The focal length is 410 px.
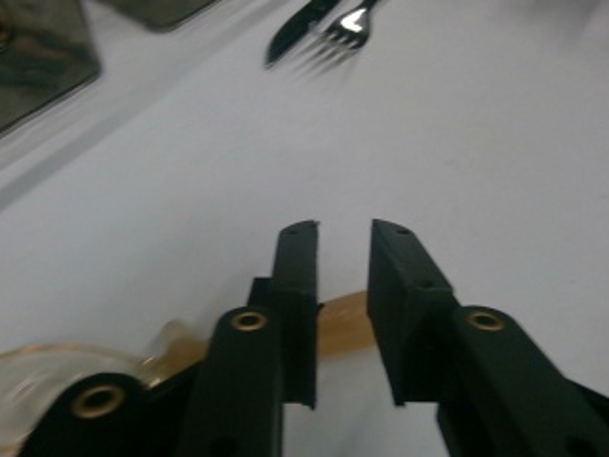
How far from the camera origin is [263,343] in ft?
0.212

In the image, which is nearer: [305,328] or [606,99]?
[305,328]

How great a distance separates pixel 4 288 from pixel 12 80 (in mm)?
85

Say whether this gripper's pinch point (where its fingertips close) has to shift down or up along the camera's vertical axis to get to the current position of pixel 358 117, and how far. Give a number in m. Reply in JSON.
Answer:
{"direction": "up", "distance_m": 0.060}

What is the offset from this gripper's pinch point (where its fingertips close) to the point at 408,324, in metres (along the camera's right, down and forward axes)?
(0.008, 0.011, -0.036)

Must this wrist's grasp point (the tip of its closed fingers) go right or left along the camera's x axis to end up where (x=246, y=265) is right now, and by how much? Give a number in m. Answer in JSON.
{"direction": "left", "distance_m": 0.032}

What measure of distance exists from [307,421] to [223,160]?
10.7 centimetres

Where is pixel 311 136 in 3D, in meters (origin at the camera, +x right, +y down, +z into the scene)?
(0.003, -0.042, 0.188)

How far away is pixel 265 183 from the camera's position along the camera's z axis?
0.171m

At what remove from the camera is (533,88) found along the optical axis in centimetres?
22.5

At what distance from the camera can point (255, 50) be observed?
8.59 inches

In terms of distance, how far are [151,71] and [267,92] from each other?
0.058 m

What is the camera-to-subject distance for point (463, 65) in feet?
0.752

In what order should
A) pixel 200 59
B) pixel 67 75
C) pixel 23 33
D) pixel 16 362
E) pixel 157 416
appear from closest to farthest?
pixel 157 416 → pixel 16 362 → pixel 23 33 → pixel 67 75 → pixel 200 59

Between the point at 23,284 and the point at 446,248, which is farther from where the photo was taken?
the point at 446,248

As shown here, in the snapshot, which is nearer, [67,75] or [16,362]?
[16,362]

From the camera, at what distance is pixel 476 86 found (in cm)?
22.1

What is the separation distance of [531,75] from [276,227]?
0.587 feet

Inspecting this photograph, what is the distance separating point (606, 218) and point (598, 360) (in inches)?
2.72

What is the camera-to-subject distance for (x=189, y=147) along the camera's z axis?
17.7 centimetres

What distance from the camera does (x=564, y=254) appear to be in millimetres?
166

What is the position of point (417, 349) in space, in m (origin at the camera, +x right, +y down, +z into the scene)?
(0.021, 0.022, 0.076)

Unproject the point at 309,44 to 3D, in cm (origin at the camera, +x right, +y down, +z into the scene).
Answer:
(0.3, -10.1, 22.5)

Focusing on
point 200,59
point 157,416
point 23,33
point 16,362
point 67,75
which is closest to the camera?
point 157,416

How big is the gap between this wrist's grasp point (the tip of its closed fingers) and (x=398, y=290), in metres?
0.033

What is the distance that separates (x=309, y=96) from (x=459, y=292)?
11.6 cm

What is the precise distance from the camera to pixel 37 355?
0.125 metres
